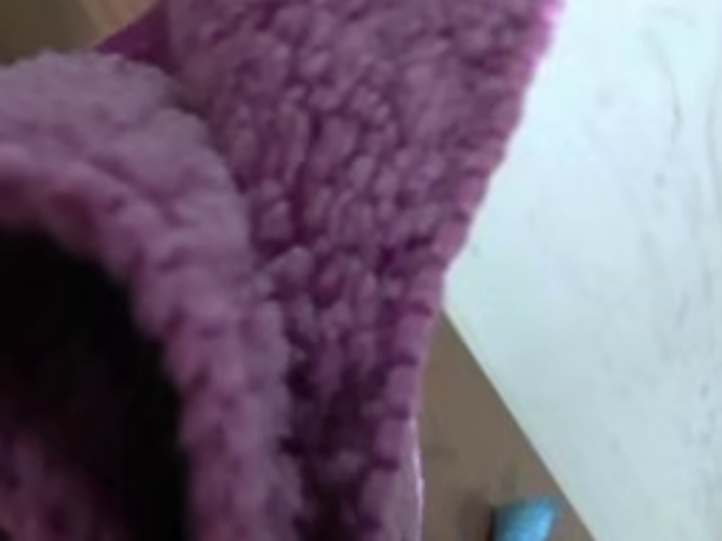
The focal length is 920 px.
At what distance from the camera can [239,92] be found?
0.279 ft

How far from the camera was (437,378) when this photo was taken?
0.566m

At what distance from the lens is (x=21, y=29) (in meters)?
0.269

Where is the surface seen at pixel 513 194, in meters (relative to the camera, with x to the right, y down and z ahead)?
(0.081, -0.041, 0.502)

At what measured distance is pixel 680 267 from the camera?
1.715 ft

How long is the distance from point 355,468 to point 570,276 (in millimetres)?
512

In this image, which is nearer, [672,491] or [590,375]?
[590,375]

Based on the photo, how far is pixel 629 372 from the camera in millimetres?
657

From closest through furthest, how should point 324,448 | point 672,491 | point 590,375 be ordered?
point 324,448 → point 590,375 → point 672,491

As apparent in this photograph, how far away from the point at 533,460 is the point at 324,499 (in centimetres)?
72.3

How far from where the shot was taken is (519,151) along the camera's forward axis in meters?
0.470

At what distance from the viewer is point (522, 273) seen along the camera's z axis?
573 mm

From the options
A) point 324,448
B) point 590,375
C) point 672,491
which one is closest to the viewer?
point 324,448

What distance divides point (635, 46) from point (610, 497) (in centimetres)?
63.2

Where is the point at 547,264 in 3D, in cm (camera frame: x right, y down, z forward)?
(11.1, -0.3, 55.9)

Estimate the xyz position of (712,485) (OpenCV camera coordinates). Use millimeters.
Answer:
(308, 190, 815)

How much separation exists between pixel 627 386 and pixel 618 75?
0.336m

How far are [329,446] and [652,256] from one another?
0.484m

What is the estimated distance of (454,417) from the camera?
23.40 inches

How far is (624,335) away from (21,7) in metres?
0.455

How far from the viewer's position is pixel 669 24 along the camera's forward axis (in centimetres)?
37.4
